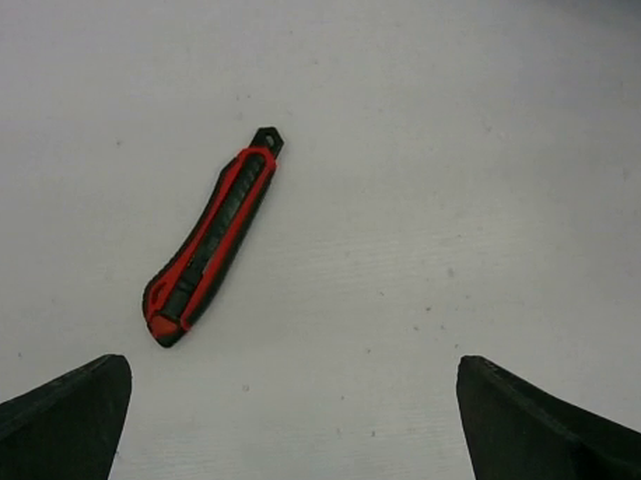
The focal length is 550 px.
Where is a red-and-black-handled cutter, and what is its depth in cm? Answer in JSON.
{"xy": [186, 284], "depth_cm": 35.1}
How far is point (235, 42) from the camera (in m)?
0.382
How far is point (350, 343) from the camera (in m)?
0.372
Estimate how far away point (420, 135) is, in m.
0.383
